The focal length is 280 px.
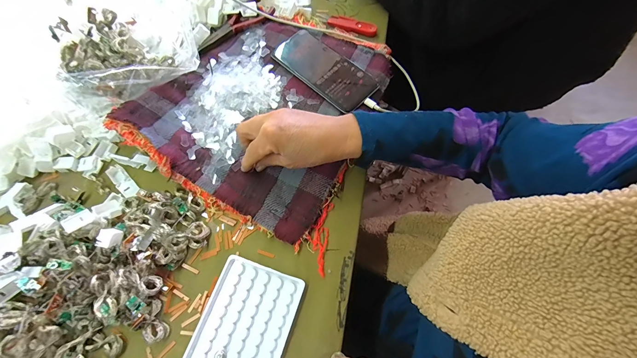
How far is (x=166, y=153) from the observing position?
1.121ft

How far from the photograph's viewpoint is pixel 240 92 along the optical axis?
39.9 cm

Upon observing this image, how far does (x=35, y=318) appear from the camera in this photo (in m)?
0.276

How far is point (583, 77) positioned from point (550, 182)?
0.501 metres

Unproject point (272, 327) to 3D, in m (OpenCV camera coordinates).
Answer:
(-0.049, 0.158, 0.298)

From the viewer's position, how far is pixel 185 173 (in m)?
0.350

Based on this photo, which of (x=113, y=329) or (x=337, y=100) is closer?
(x=113, y=329)

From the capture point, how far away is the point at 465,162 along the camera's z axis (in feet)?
1.105

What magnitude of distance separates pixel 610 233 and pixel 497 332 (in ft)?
0.344

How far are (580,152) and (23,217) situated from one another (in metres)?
0.588

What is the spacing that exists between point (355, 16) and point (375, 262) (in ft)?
1.380

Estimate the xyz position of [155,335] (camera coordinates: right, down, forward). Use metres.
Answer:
(-0.171, 0.164, 0.294)

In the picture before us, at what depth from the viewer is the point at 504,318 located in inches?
8.43

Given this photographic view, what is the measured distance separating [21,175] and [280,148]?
353 mm

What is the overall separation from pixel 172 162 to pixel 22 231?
0.636 ft

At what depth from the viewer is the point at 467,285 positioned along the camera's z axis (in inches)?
9.35

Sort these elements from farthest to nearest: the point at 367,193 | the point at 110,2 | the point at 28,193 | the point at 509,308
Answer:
the point at 367,193
the point at 110,2
the point at 28,193
the point at 509,308

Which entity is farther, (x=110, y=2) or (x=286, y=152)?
(x=110, y=2)

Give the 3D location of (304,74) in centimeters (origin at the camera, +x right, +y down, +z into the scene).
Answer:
(-2.1, -15.5, 41.6)

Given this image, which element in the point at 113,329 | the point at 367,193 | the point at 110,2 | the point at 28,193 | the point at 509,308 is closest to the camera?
the point at 509,308

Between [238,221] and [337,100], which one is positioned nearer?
[238,221]

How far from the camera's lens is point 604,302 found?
0.173m

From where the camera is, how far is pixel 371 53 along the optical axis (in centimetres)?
43.8
